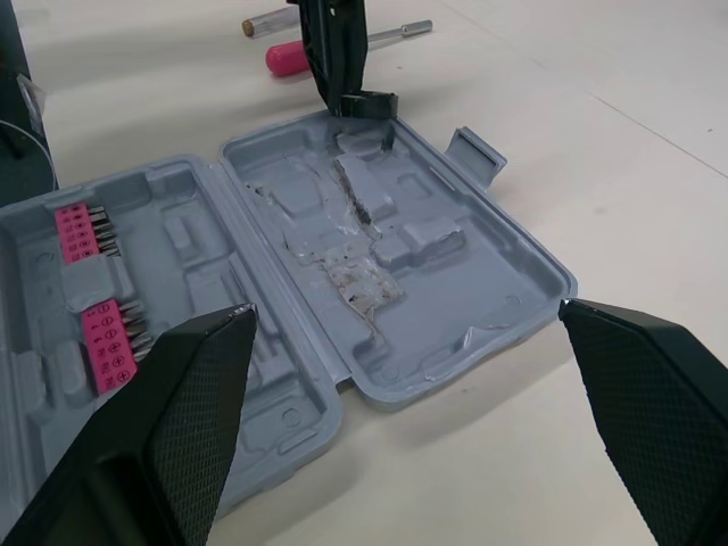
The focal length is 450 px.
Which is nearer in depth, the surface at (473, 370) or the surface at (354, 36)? From the camera's viewpoint, the closer of the surface at (473, 370) and the surface at (354, 36) is the surface at (473, 370).
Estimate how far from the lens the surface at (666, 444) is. The depth at the surface at (666, 444) is 67 mm.
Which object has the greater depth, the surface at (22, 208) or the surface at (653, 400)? Comparing the surface at (653, 400) and the surface at (22, 208), the more distant object is the surface at (22, 208).
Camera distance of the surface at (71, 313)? The z-distance from the camera to the surface at (71, 313) is 207 mm.
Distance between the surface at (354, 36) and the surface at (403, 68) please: The segment joining the surface at (354, 36) and the surface at (403, 68) has a length of 139 mm.
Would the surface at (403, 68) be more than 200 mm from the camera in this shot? yes
